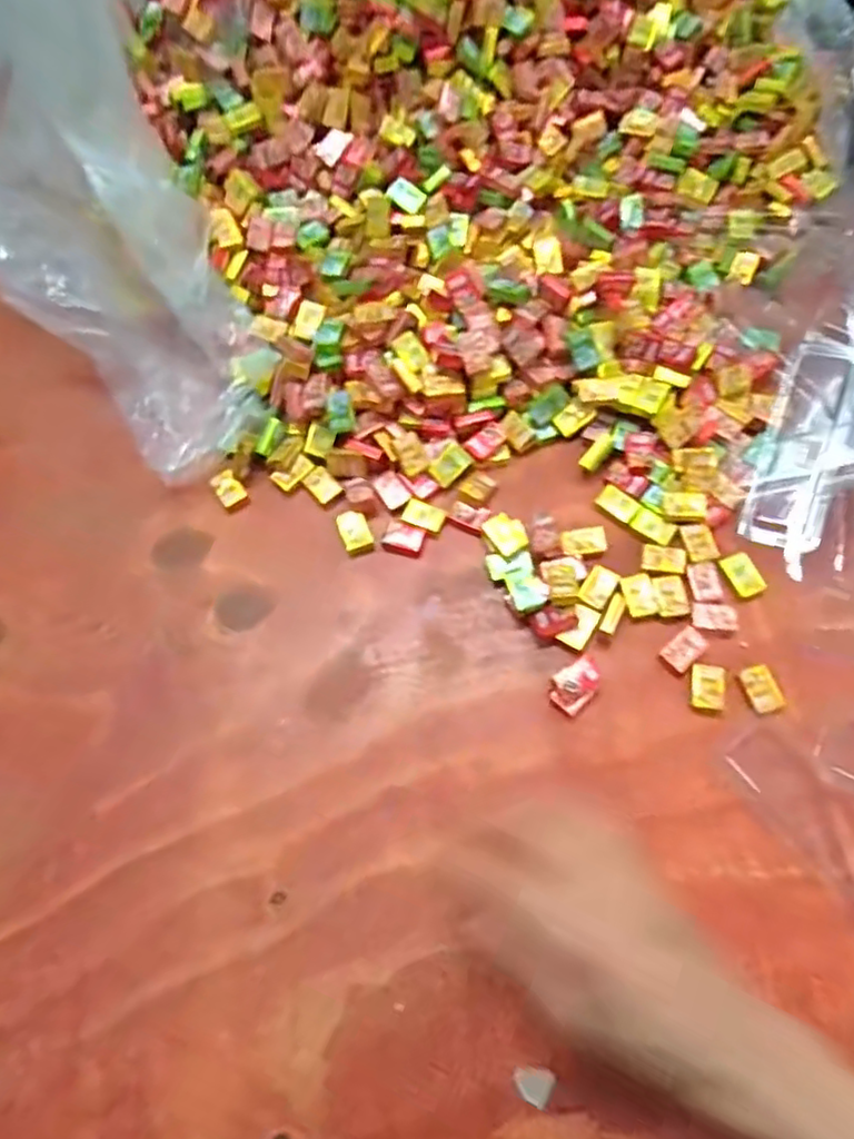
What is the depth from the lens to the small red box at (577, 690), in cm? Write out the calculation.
Opposite edges: (594, 661), (552, 705)
Physical size across the line of sight ~ 3.4 cm
Size in the image = sqrt((594 - 552)**2 + (705 - 661)**2) = 61 px
Focal length ~ 720 px
Depth = focal length * physical size / size in the image = 720 * 3.4 / 61 = 40.1 cm
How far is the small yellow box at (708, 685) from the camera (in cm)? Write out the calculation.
Opposite edges: (708, 664), (708, 714)
Physical size across the line of sight ~ 2.8 cm
Size in the image = 714 - 664 = 50 px
Depth = focal length * physical size / size in the image = 720 * 2.8 / 50 = 40.3 cm
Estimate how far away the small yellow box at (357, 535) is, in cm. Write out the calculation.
Opposite edges: (345, 511), (364, 553)
Physical size across the line of sight ~ 2.9 cm
Size in the image = sqrt((364 - 345)**2 + (553 - 511)**2) = 46 px
Depth = focal length * physical size / size in the image = 720 * 2.9 / 46 = 45.4 cm
